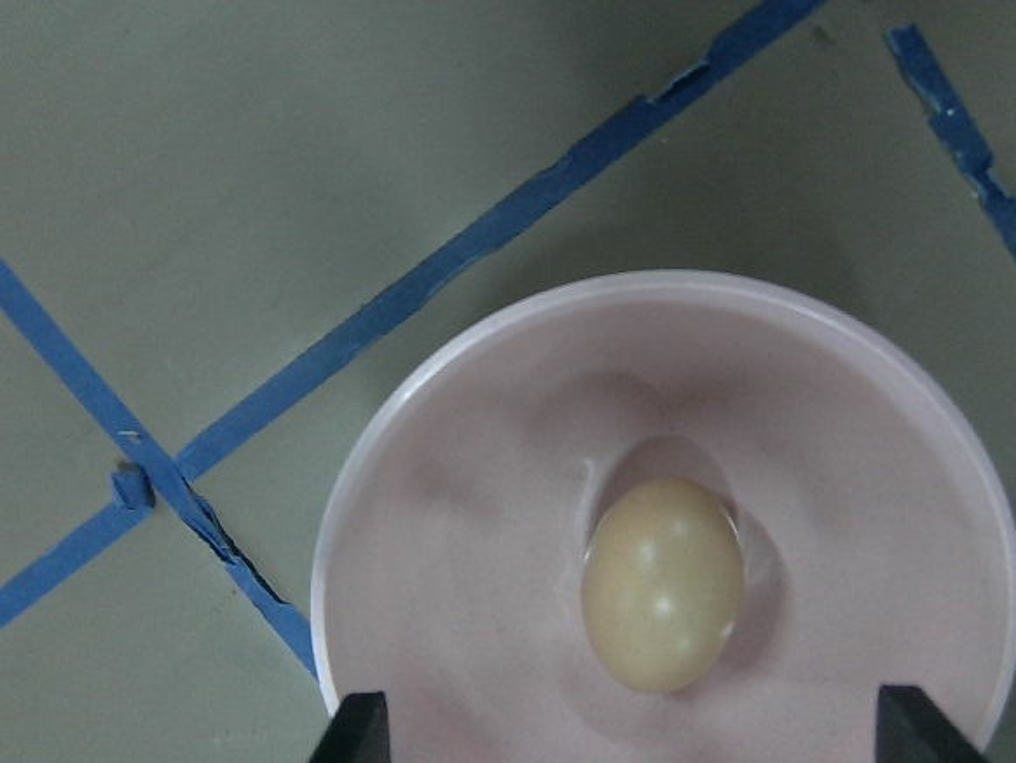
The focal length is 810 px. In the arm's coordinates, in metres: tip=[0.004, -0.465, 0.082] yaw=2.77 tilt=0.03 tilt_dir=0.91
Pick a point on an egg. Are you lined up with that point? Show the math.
Egg: at (665, 568)
Spot straight below the gripper: (614, 615)
Gap right in the picture ≈ 0.013 m
Gap up in the picture ≈ 0.013 m
Picture right, in the arm's axes = (cos(yaw), sin(yaw)) = (cos(2.77), sin(2.77)) = (-0.932, 0.363)
Picture up, in the arm's axes = (-sin(yaw), cos(yaw)) = (-0.363, -0.932)
Move = gap right × picture right + gap up × picture up = 0.013 × (-0.932, 0.363) + 0.013 × (-0.363, -0.932) = (-0.017, -0.007) m
New position = tip + move = (0.004, -0.465) + (-0.017, -0.007) = (-0.013, -0.472) m
Length of the move = √((-0.017)² + (-0.007)²) = 0.018 m
Lined up (within 0.02 m)? 0.018 < 0.02, so yes
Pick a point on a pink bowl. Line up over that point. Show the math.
Pink bowl: at (735, 384)
Spot straight below the gripper: (614, 615)
Gap right in the picture ≈ 0.032 m
Gap up in the picture ≈ 0.059 m
Picture right, in the arm's axes = (cos(yaw), sin(yaw)) = (cos(2.77), sin(2.77)) = (-0.932, 0.363)
Picture up, in the arm's axes = (-sin(yaw), cos(yaw)) = (-0.363, -0.932)
Move = gap right × picture right + gap up × picture up = 0.032 × (-0.932, 0.363) + 0.059 × (-0.363, -0.932) = (-0.051, -0.043) m
New position = tip + move = (0.004, -0.465) + (-0.051, -0.043) = (-0.047, -0.508) m
Length of the move = √((-0.051)² + (-0.043)²) = 0.067 m
Lined up to begin with (within 0.02 m)? 0.067 ≥ 0.02, so no
